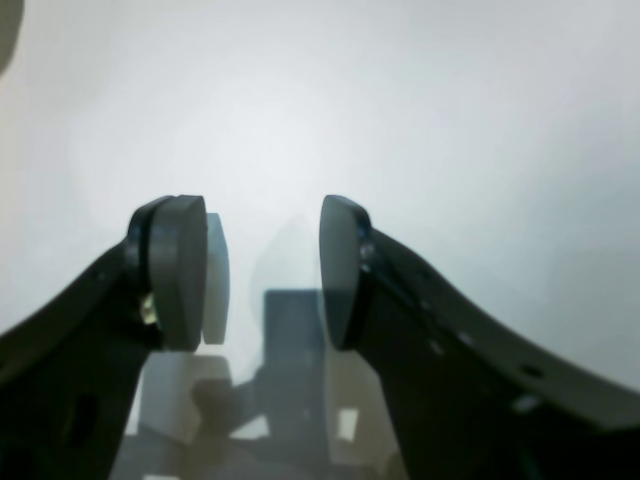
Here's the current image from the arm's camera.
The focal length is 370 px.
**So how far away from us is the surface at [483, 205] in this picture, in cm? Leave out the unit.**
14.9

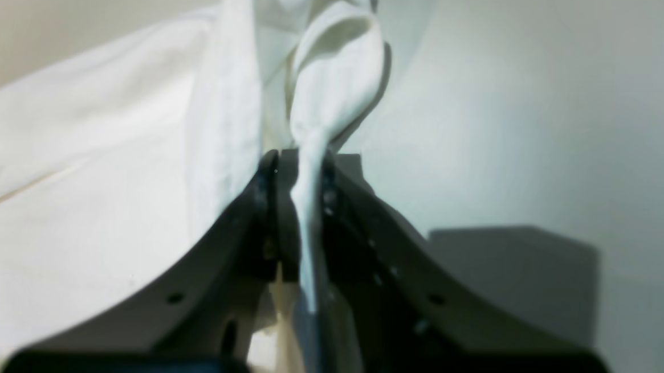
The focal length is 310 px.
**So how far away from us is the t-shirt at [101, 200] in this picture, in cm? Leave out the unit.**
17.9

